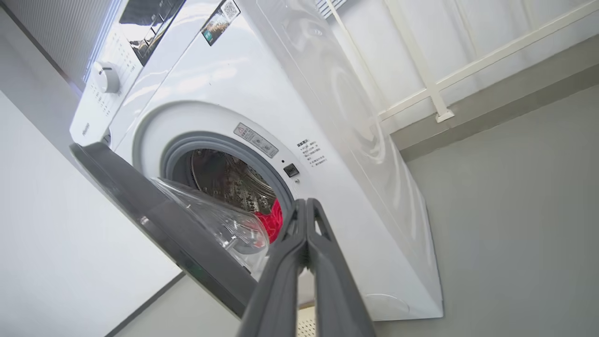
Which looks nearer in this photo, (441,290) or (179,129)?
(179,129)

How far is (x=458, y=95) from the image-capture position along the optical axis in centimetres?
103.1

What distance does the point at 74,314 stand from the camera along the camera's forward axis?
1.391 metres

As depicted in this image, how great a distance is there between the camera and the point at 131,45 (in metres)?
0.358

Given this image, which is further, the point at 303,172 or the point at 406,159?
the point at 406,159

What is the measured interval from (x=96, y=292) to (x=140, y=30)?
182.0cm

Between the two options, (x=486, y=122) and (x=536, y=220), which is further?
(x=486, y=122)

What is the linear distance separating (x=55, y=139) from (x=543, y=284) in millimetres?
1777

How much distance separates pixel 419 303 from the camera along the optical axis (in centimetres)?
44.8

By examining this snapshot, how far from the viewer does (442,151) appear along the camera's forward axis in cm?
93.6

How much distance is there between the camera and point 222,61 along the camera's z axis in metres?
0.323

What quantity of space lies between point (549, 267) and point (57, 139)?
5.876ft

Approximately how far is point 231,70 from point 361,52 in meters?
0.870

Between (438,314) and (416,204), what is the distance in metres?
0.260

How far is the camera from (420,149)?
0.990 meters

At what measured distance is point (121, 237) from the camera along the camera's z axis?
144.6cm

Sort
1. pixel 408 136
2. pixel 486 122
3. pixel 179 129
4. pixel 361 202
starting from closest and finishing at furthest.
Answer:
pixel 361 202 < pixel 179 129 < pixel 486 122 < pixel 408 136

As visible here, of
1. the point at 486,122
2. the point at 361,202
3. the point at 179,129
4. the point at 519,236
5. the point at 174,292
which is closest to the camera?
the point at 361,202

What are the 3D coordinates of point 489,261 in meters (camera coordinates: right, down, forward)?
(0.435, 0.214, 0.505)

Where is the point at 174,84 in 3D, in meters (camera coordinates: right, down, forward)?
(-0.196, -0.132, 0.367)

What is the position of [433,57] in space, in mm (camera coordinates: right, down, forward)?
(573, -461, 953)

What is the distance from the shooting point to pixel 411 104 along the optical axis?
103.1 centimetres

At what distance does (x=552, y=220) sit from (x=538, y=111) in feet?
1.639
